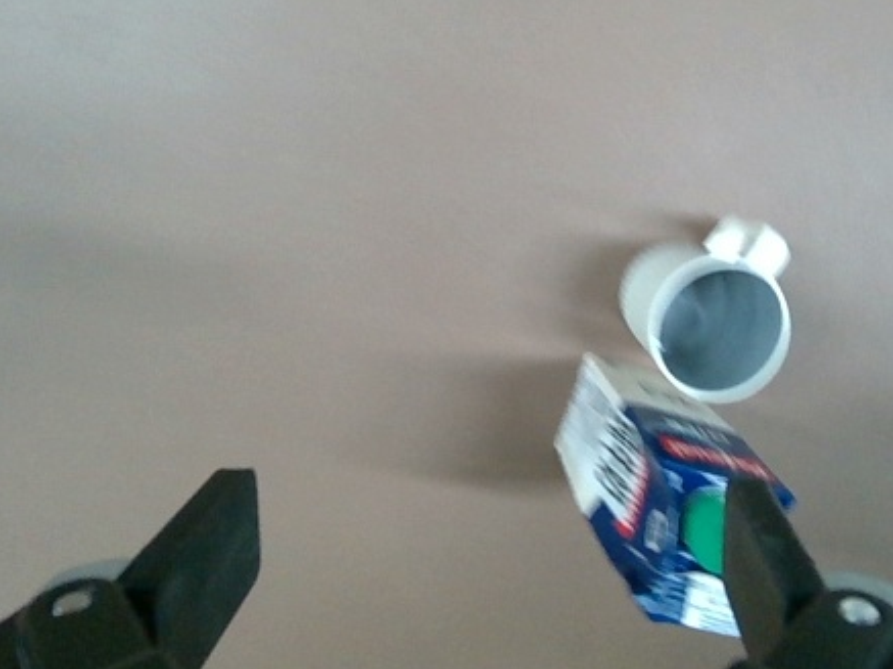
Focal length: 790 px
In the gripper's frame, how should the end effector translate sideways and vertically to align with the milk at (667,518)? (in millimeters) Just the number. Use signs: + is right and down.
+68, +94
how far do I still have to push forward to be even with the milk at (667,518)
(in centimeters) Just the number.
19.4
